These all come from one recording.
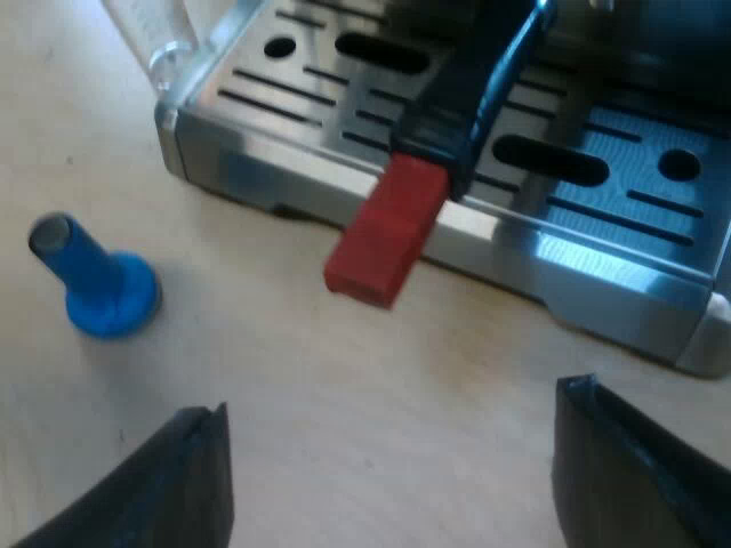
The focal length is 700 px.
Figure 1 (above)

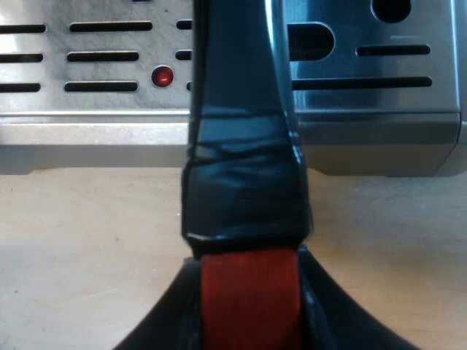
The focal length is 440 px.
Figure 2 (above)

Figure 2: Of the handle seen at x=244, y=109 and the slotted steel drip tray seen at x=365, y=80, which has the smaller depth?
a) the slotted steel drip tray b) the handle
b
